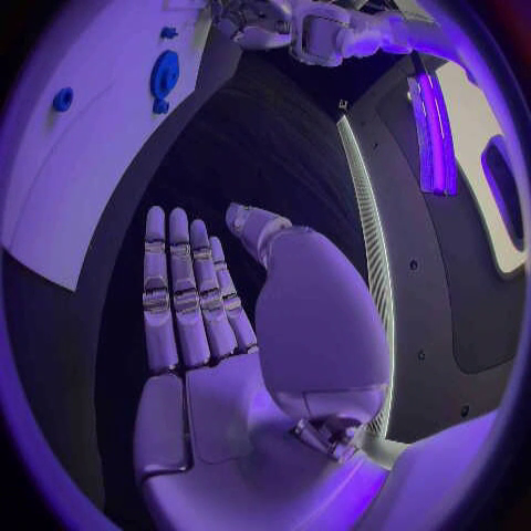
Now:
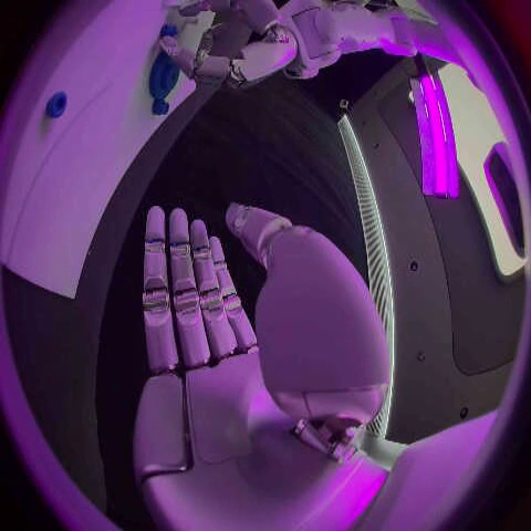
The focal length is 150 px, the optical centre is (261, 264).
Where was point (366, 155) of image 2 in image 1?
[366, 156]
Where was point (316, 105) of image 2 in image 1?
[316, 106]
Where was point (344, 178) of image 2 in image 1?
[344, 179]
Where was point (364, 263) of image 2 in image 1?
[364, 264]
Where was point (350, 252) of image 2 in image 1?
[349, 253]
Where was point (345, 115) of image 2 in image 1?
[344, 115]
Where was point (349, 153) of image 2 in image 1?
[348, 153]
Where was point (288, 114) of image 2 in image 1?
[287, 115]
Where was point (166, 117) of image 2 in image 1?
[166, 117]
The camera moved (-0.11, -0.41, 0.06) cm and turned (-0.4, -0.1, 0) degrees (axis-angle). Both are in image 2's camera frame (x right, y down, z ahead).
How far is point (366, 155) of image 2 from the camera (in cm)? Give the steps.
Match in image 1: (366, 156)
Lens distortion: too large to triangulate
Estimated depth ≈ 151.1 cm
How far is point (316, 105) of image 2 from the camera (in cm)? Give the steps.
Match in image 1: (316, 106)
Lens distortion: too large to triangulate
Estimated depth ≈ 169.0 cm
